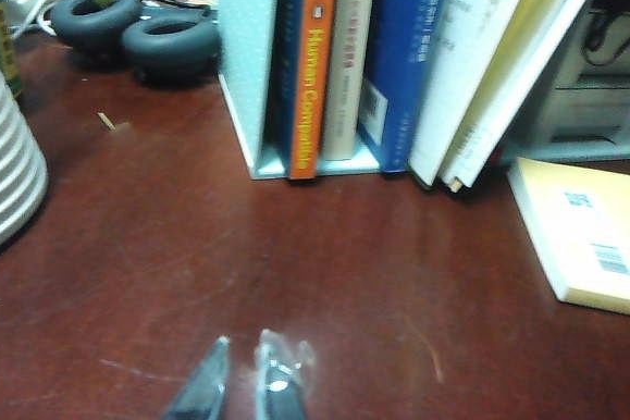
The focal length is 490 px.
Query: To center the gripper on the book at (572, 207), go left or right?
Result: Right, as far as I can tell.
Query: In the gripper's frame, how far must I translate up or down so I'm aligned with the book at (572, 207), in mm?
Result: Move 111 mm down.
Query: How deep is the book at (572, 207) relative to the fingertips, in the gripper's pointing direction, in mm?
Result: Estimated 215 mm.
